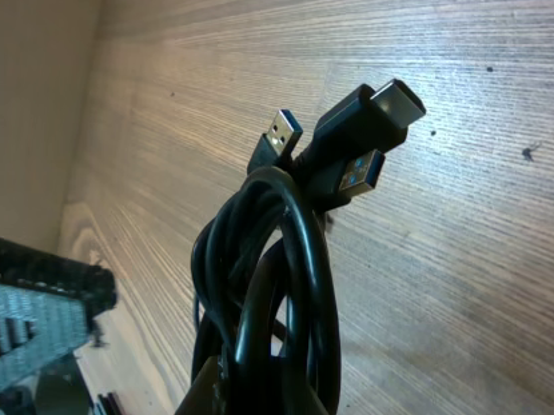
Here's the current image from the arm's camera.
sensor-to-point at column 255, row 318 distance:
96 mm
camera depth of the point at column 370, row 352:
260 mm
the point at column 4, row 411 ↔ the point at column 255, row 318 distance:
2726 mm
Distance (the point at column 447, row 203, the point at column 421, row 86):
71 mm
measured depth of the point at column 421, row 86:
254 mm
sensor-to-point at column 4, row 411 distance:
2165 mm
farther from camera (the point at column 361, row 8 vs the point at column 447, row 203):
the point at column 361, row 8
